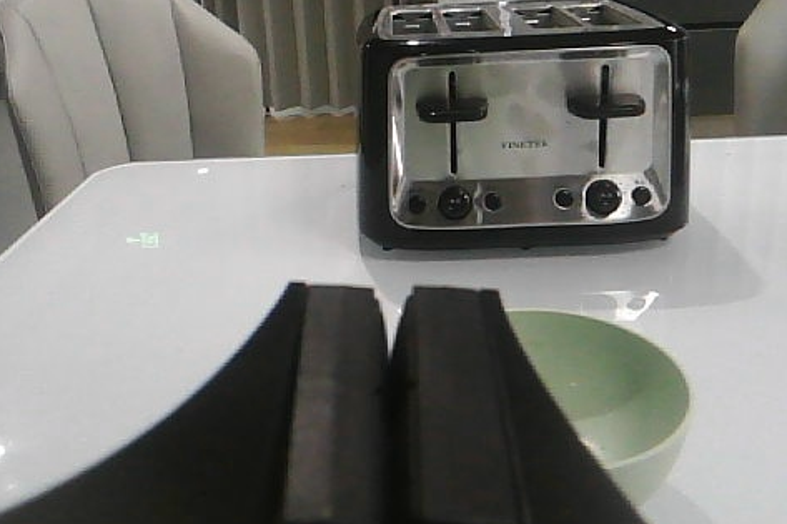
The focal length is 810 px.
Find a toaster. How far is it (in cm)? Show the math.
Position in the image: (524, 127)
Opposite edges: (360, 128), (686, 119)
Size in the image = √((686 - 360)² + (128 - 119)²) = 326 px
Physical size ≈ 24.9 cm
Distance from the camera = focal length · physical size / size in the image = 810 · 24.9 / 326 = 61.9 cm
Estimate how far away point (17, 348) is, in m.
0.548
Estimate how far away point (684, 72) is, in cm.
61.4
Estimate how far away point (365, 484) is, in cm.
7.8
